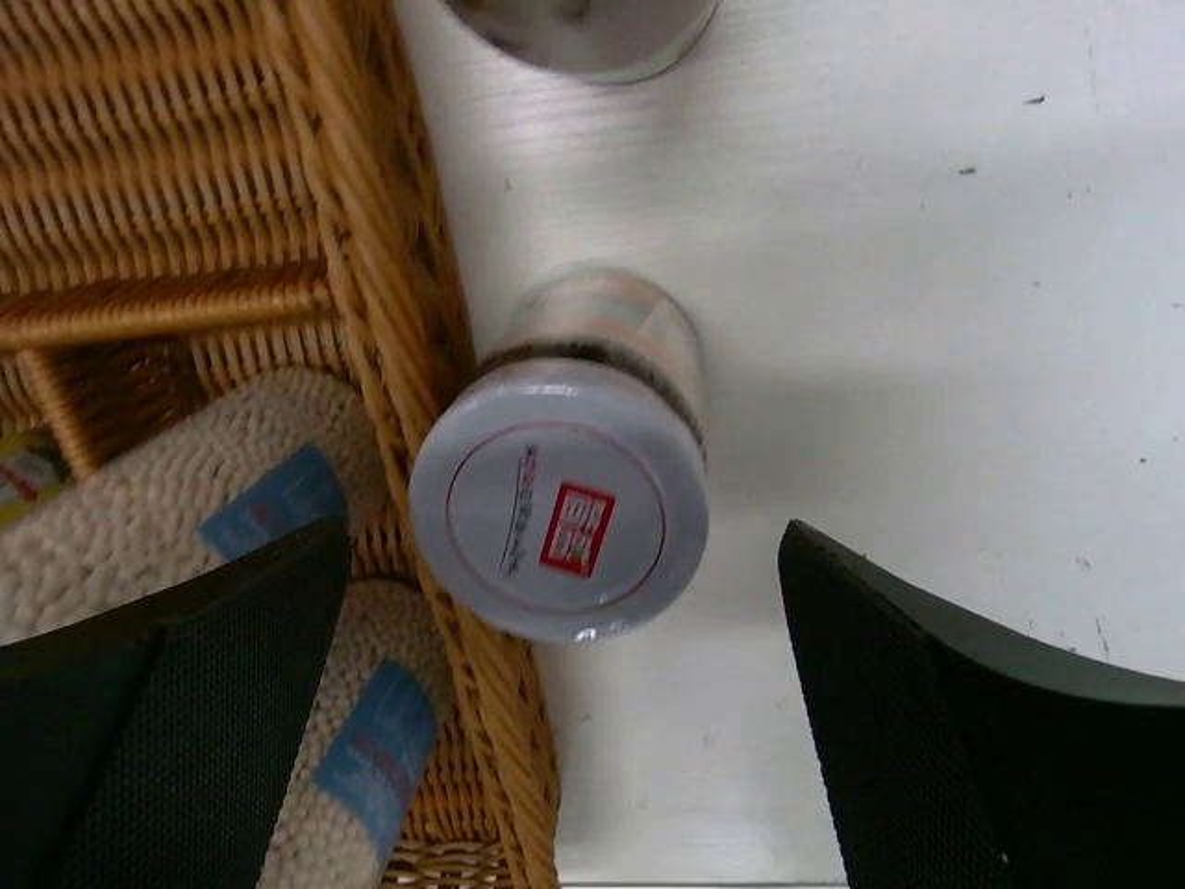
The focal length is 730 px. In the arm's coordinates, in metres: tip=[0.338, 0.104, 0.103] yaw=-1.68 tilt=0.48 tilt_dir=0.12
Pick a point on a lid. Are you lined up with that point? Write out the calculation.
Lid: at (561, 486)
Where the gripper would land: (562, 536)
Error right in the picture ≈ 0.001 m
Error up in the picture ≈ 0.013 m
Picture right, in the arm's axes = (cos(yaw), sin(yaw)) = (cos(-1.68), sin(-1.68)) = (-0.109, -0.994)
Picture up, in the arm's axes = (-sin(yaw), cos(yaw)) = (0.994, -0.109)
Move = error right · picture right + error up · picture up = 0.001 · (-0.109, -0.994) + 0.013 · (0.994, -0.109) = (0.013, -0.002) m
Goal = tip + move = (0.338, 0.104) + (0.013, -0.002) = (0.351, 0.102) m
Length of the move = √(0.013² + (-0.002)²) = 0.013 m
Lined up (within 0.02 m)? 0.013 < 0.02, so yes
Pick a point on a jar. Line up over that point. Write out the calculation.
Jar: at (602, 41)
Where the gripper would land: (562, 536)
Error right in the picture ≈ 0.007 m
Error up in the picture ≈ 0.089 m
Picture right, in the arm's axes = (cos(yaw), sin(yaw)) = (cos(-1.68), sin(-1.68)) = (-0.109, -0.994)
Picture up, in the arm's axes = (-sin(yaw), cos(yaw)) = (0.994, -0.109)
Move = error right · picture right + error up · picture up = 0.007 · (-0.109, -0.994) + 0.089 · (0.994, -0.109) = (0.088, -0.017) m
Goal = tip + move = (0.338, 0.104) + (0.088, -0.017) = (0.426, 0.087) m
Length of the move = √(0.088² + (-0.017)²) = 0.090 m
Lined up to begin with (within 0.02 m)? 0.090 ≥ 0.02, so no
